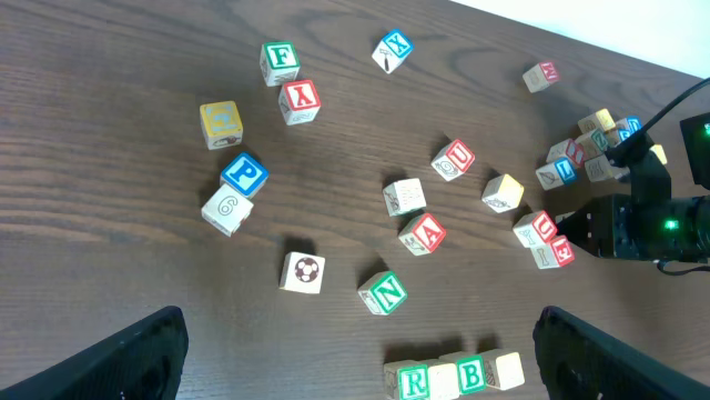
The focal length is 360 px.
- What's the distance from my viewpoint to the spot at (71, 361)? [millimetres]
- 68 millimetres
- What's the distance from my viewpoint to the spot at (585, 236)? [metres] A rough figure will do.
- 0.41 metres
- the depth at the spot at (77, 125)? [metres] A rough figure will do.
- 0.30 metres
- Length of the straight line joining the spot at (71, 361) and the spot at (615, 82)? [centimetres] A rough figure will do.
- 76 centimetres
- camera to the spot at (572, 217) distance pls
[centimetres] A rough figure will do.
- 43 centimetres
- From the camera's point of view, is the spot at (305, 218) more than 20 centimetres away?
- yep
